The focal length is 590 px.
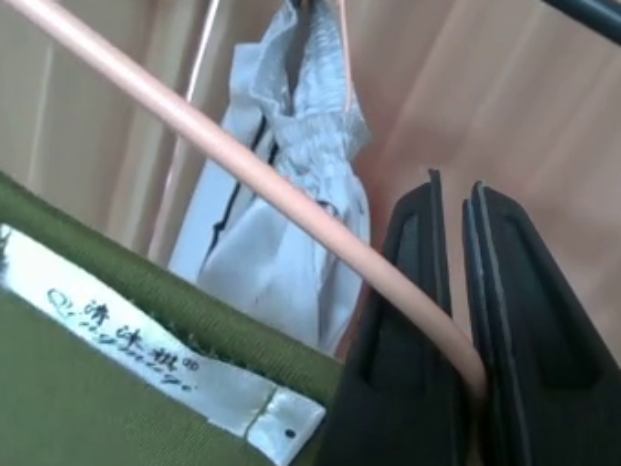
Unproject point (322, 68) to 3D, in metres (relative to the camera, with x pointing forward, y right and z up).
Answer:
(0.504, 0.011, 0.138)

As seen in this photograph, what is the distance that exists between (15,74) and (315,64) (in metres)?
0.677

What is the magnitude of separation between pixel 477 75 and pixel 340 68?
0.962 ft

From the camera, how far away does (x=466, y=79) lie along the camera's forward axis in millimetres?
726

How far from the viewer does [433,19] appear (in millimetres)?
695

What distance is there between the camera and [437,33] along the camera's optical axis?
704mm

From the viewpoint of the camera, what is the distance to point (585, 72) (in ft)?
2.167

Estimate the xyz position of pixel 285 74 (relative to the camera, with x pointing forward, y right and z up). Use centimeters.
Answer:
(53.0, -2.0, 13.9)

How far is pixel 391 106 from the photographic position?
2.591ft

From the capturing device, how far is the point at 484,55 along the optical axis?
70.0cm

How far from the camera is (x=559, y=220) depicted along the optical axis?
78.8 cm

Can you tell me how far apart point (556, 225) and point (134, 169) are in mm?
663

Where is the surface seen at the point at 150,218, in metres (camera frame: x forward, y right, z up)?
(1.062, -0.264, 0.025)

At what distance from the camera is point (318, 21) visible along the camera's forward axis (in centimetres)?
52.1

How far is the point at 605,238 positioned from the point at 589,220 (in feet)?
0.120

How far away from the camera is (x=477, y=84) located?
0.723 meters
